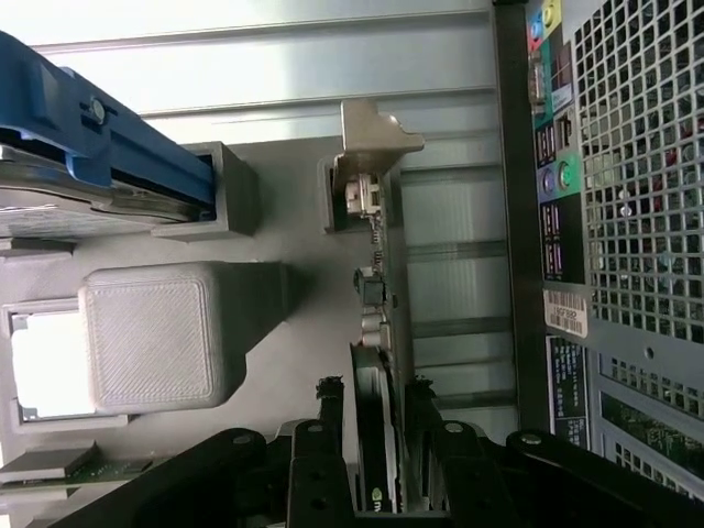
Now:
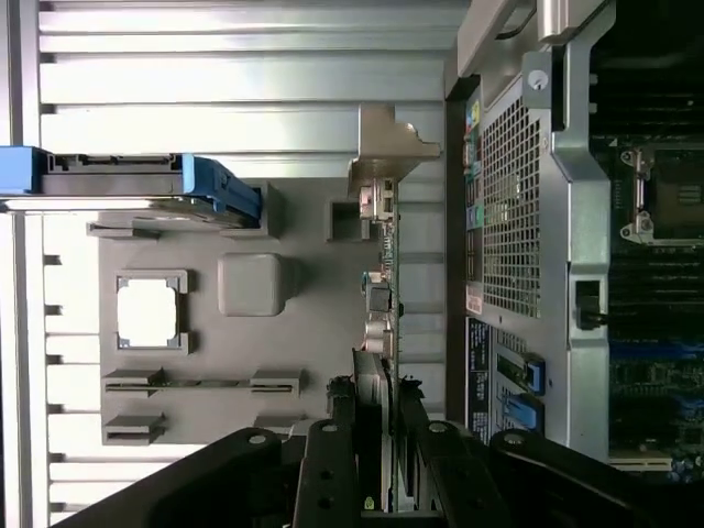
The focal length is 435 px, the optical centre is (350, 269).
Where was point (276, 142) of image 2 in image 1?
[239, 92]
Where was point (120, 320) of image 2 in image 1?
[17, 380]
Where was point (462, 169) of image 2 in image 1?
[528, 109]
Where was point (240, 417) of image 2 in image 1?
hidden
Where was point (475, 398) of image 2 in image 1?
hidden
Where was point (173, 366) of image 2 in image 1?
[111, 440]
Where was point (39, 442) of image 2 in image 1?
out of view
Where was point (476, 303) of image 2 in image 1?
[573, 317]
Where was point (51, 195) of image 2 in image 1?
out of view
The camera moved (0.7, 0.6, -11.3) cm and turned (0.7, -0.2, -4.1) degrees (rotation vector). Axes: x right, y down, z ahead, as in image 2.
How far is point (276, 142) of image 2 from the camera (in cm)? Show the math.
In image 1: (239, 92)
Lens distortion: small
Corrected for the turn = (239, 92) rotated by (-0.7, 0.2, 4.1) degrees = (254, 91)
Parallax in y = 91 - 142 = -51 px
Pixels from centre = 91 - 269 = -178 px
Depth = (focal length · move down - pixels from centre · move ahead) / parallax = (435 · 0.6 - (-178) · (-11.3)) / (-51) = (261 - 2011.4) / (-51) = -1750.4 / (-51) = 34.3 cm
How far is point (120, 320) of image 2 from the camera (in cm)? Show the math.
In image 1: (17, 380)
Lens distortion: small
Corrected for the turn = (17, 380) rotated by (-0.7, 0.2, 4.1) degrees = (11, 361)
Parallax in x = 11 - 120 = -109 px
Pixels from centre = 11 - 350 = -339 px
Depth = (focal length · move right - pixels from centre · move ahead) / parallax = (435 · 0.7 - (-339) · (-11.3)) / (-109) = (304.5 - 3830.7) / (-109) = -3526.2 / (-109) = 32.4 cm
